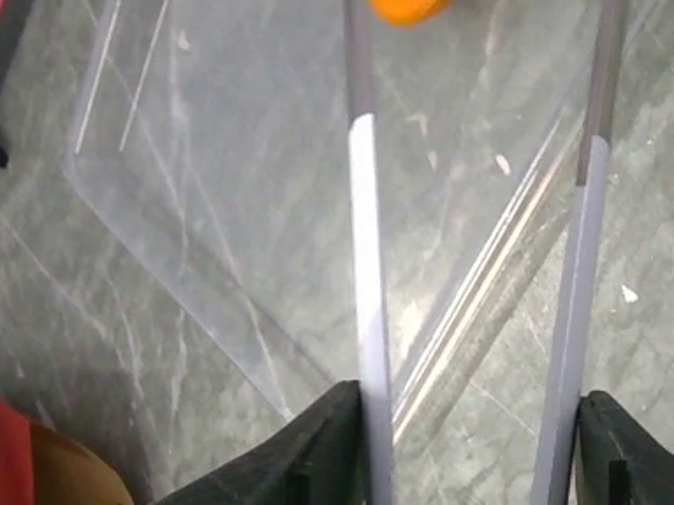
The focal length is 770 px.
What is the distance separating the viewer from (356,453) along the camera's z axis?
5.36 inches

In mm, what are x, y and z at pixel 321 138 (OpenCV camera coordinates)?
(-5, -48, 338)

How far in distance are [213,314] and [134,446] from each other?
0.365 feet

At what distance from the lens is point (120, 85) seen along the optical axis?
16.96 inches

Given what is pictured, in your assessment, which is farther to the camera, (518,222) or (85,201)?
(85,201)

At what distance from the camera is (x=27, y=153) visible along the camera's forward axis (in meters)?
0.501

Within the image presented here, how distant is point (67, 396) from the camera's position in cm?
49.9

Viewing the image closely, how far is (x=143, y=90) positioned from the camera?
41.9cm

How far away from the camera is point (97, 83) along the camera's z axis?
17.53 inches

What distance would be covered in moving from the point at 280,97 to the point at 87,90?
14.8 cm

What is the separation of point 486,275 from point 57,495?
0.933 feet

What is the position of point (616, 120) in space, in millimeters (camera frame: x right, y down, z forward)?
(93, -44, 245)

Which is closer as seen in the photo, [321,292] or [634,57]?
[634,57]

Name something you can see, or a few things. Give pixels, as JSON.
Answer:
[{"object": "clear tray", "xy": [205, 155]}]

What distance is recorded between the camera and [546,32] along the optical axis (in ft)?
0.855

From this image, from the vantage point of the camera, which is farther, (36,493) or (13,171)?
(13,171)

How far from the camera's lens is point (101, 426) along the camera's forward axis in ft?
1.564

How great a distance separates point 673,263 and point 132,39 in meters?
0.299
